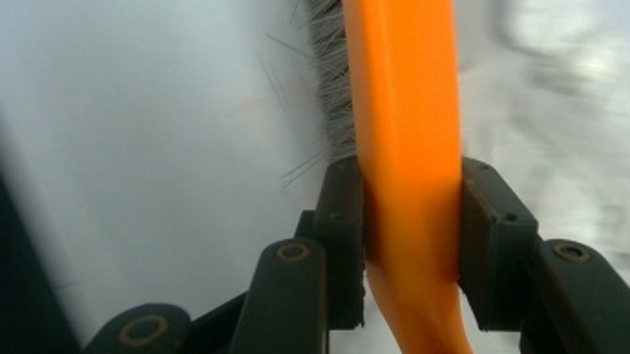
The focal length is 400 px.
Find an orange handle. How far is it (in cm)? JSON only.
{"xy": [397, 13], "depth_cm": 8.2}
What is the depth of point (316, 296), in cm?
6.0
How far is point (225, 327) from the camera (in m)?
0.07
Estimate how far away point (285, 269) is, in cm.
6.6
